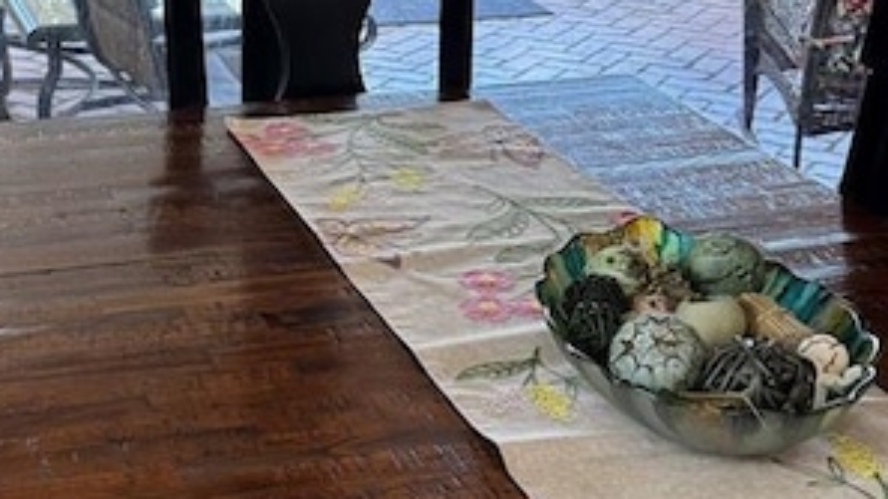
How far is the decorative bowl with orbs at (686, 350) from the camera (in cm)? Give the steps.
Endpoints: (554, 250), (833, 412)
True size ~ 25.5 cm
Size in the image = sqrt((833 - 554)**2 + (412 - 250)**2) = 323 px
Focal length ~ 1730 px
Distance from the camera = focal length * true size / size in the image = 1730 * 25.5 / 323 = 136.6 cm
